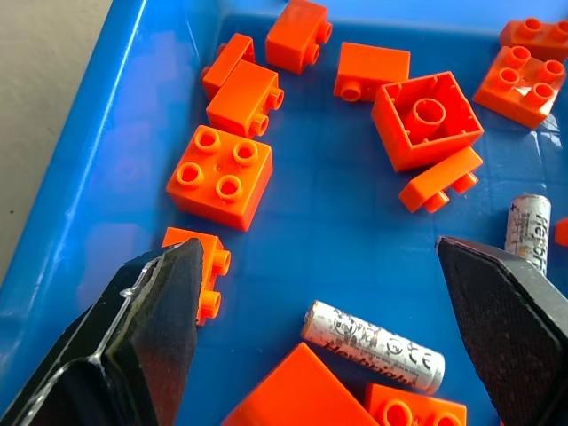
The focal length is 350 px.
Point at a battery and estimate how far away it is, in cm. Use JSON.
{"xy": [366, 343], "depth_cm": 11.5}
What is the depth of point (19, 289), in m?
0.078
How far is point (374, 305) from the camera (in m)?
0.131
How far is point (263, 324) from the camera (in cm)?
12.8
